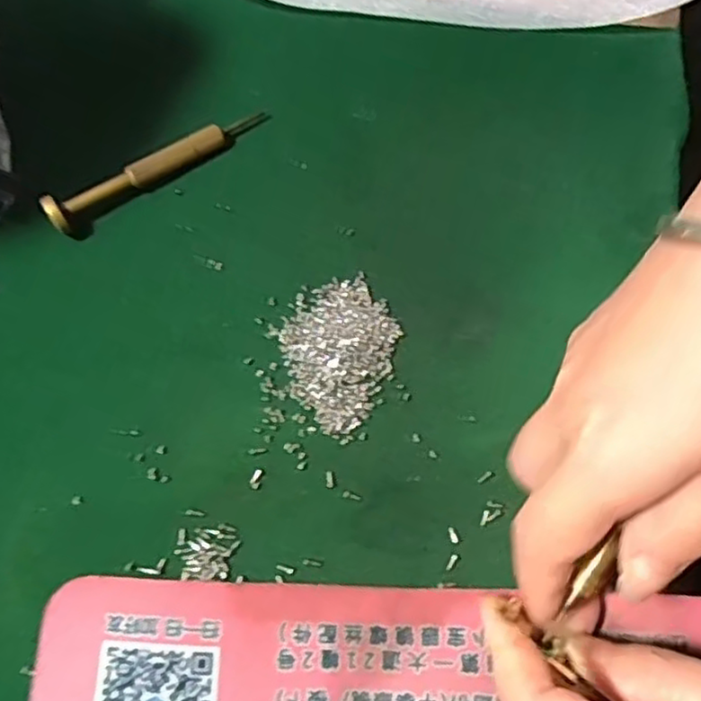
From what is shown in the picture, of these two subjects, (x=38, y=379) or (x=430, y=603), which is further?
(x=38, y=379)

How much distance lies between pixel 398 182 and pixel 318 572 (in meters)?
0.153

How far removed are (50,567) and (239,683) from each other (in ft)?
0.248

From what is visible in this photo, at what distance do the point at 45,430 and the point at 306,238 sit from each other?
0.393ft

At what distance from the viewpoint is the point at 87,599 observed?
0.226 meters

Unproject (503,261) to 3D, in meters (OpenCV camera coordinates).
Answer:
(0.060, -0.035, 0.267)

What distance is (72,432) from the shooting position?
0.245 metres

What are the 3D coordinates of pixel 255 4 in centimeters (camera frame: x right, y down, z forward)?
(-4.1, -14.8, 29.2)

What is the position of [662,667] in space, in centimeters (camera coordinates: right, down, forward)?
(8.7, 8.8, 18.9)

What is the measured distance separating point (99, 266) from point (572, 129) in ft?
0.658

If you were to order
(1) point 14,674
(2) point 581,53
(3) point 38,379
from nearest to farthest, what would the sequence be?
(1) point 14,674 < (3) point 38,379 < (2) point 581,53

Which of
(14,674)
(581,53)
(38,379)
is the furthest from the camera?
(581,53)

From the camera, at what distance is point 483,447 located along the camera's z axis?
0.246 m

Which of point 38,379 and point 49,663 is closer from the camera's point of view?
point 49,663

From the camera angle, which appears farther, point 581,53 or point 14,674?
point 581,53

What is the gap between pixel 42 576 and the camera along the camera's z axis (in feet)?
0.759

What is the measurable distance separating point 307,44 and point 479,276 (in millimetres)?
125

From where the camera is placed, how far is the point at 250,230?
0.883 ft

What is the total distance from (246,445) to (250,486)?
0.58 inches

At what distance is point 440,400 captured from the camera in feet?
0.825

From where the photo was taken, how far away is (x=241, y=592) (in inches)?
8.78

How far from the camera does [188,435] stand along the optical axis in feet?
0.806

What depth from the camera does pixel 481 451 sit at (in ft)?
0.806
